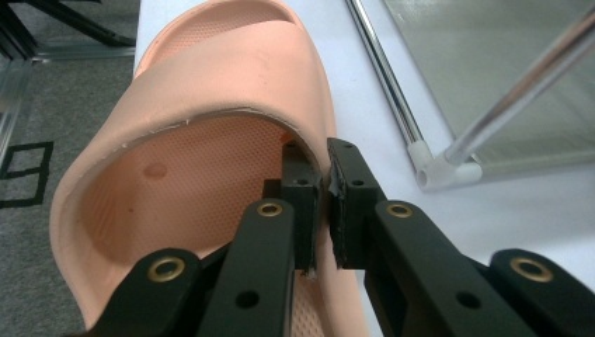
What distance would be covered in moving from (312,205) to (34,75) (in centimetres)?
134.0

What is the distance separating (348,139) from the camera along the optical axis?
18.6 cm

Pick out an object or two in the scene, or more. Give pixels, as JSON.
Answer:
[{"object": "pink slipper", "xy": [211, 141]}]

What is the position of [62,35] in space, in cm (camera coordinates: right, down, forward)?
(-87.3, -49.4, 112.2)

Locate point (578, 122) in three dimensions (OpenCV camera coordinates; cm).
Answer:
(19.6, -3.2, 21.1)

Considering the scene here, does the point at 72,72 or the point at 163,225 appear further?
the point at 72,72

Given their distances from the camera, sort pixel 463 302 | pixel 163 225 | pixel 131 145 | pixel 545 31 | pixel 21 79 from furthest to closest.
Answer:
pixel 21 79 → pixel 545 31 → pixel 163 225 → pixel 131 145 → pixel 463 302

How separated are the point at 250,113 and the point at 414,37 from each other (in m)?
0.20

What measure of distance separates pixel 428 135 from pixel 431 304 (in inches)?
6.43

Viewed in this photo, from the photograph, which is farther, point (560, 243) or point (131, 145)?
point (560, 243)

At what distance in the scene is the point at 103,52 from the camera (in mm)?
1102

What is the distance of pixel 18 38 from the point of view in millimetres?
1038

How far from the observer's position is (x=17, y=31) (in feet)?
3.38

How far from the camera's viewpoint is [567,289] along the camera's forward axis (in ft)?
0.18

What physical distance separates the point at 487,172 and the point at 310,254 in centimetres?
14.5

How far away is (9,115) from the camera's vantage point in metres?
0.94

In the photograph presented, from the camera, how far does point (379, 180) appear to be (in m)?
0.17

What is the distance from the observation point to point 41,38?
3.625 ft
